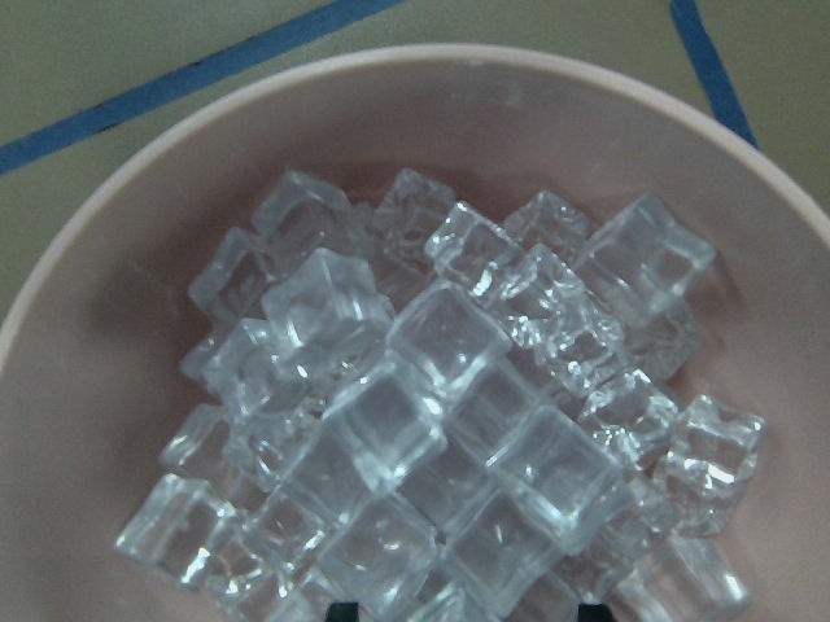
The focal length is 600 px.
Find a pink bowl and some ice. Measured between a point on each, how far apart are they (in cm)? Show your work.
Pink bowl: at (506, 123), depth ≈ 14.1 cm
Ice: at (707, 467), depth ≈ 16.4 cm
Offset in the image plane ≈ 10.5 cm
Depth offset = 16.4 - 14.1 = 2.3 cm
Distance = sqrt(offset in the image plane^2 + depth offset^2) = sqrt(10.5^2 + 2.3^2) = 10.7 cm
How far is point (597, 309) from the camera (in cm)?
16.0
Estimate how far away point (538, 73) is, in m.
0.122
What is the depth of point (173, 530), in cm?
16.9
